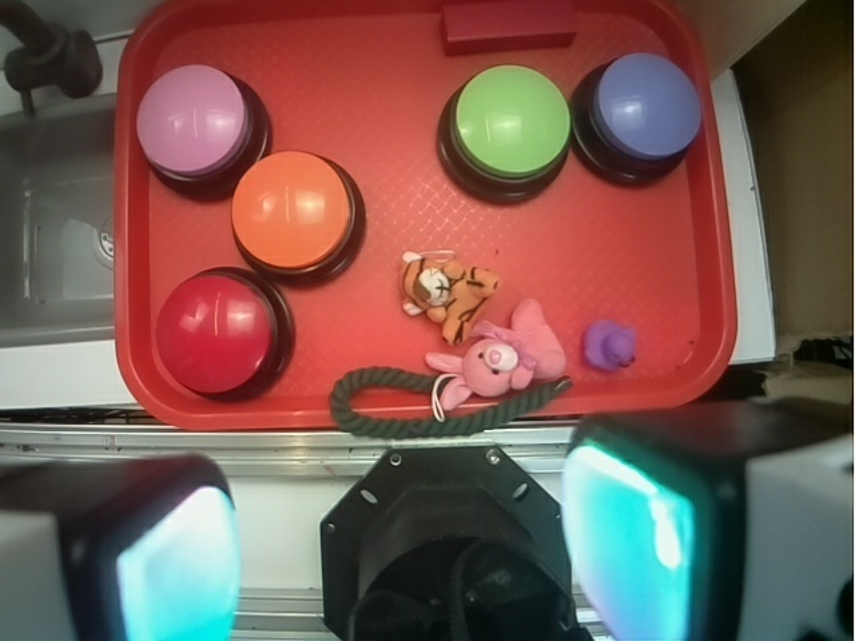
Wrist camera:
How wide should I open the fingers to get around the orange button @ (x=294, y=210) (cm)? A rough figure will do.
8 centimetres
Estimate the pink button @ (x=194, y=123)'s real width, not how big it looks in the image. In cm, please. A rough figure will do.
7 centimetres
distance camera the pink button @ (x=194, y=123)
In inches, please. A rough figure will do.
10 inches
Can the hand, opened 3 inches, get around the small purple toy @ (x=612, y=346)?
yes
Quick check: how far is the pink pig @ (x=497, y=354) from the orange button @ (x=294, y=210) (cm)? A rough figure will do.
15 centimetres
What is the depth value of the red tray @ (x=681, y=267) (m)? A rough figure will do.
0.29 metres
